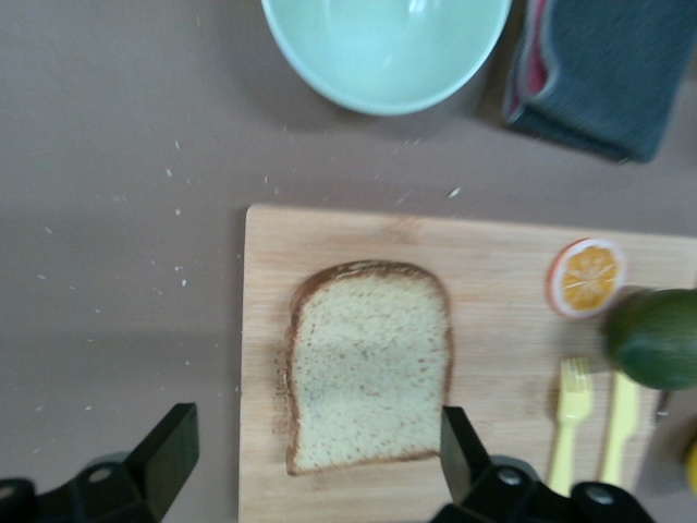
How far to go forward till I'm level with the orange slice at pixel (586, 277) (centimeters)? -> around 13.1 cm
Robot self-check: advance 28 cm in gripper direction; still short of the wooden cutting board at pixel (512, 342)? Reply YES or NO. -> NO
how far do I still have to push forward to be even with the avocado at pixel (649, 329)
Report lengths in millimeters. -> around 99 mm
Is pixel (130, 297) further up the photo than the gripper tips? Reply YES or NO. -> YES
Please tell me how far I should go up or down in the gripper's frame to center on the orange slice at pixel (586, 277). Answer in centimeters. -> up 3.5 cm
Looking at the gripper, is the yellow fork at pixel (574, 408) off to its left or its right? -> right
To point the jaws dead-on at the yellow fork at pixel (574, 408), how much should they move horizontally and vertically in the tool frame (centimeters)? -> right 17.8 cm, down 6.4 cm
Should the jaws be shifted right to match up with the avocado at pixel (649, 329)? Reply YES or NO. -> YES
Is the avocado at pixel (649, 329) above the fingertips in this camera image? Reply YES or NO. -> YES
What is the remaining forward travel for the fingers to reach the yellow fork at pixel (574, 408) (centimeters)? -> around 13.8 cm
